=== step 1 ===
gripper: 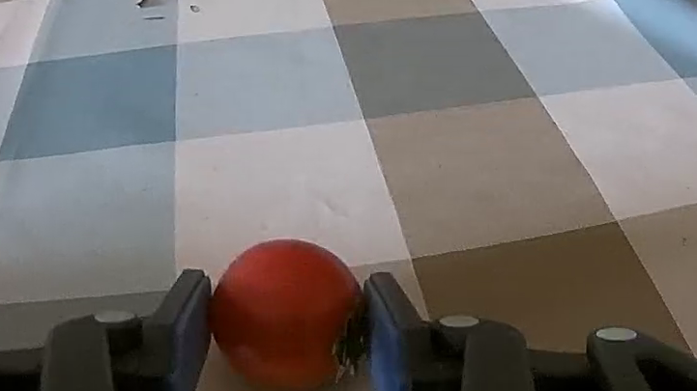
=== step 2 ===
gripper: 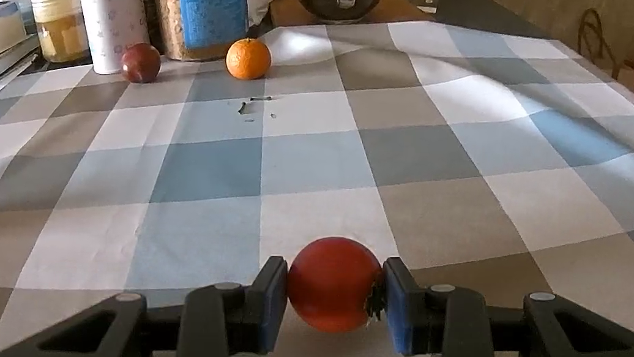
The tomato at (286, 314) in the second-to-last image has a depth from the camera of 13.0 cm.
